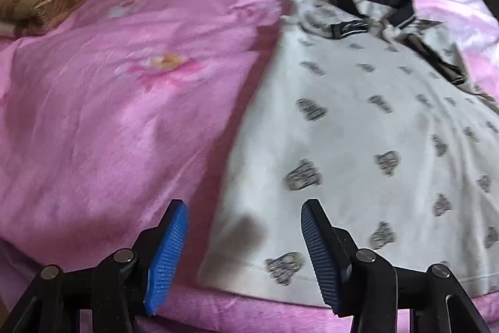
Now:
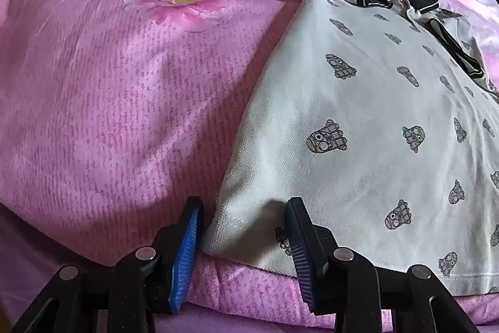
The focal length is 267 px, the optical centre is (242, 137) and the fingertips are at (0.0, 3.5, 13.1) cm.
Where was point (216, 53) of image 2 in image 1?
[199, 113]
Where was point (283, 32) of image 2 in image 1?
[257, 85]
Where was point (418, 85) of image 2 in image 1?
[391, 110]
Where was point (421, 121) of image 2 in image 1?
[395, 146]
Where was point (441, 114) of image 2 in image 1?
[416, 134]
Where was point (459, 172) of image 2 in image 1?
[442, 185]
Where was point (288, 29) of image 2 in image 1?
[261, 82]
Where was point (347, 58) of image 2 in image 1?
[318, 99]
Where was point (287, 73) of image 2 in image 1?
[261, 123]
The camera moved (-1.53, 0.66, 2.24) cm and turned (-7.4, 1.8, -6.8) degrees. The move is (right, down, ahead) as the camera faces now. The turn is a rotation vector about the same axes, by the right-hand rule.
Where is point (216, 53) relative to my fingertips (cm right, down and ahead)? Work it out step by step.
In image 1: (199, 113)
Lens distortion: small
Without the rotation = (199, 113) rotated by (7.4, -1.8, 6.8) degrees = (195, 72)
Disparity in x = 195 - 216 = -21 px
Pixels from centre = 195 - 242 = -47 px
Depth = (focal length * move right - pixels from centre * move ahead) / disparity = (267 * (-1.53) - (-47) * 2.24) / (-21) = (-408.51 - (-105.28)) / (-21) = -303.23 / (-21) = 14.4 cm
Right of the camera ~ -1.5 cm
Down from the camera ~ -4.7 cm
Offset = (right, down, depth) - fingertips = (-1.5, -4.7, 14.4) - (0.0, 3.5, 13.1) = (-1.5, -8.2, 1.3) cm
Between the fingers? no
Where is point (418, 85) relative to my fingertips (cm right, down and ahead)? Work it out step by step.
In image 1: (391, 110)
Lens distortion: too large to triangulate
Estimated depth ~ 16.8 cm
Right of the camera ~ 13.3 cm
Down from the camera ~ -3.9 cm
Offset = (right, down, depth) - fingertips = (13.3, -3.9, 16.8) - (0.0, 3.5, 13.1) = (13.3, -7.4, 3.7) cm
Between the fingers? no
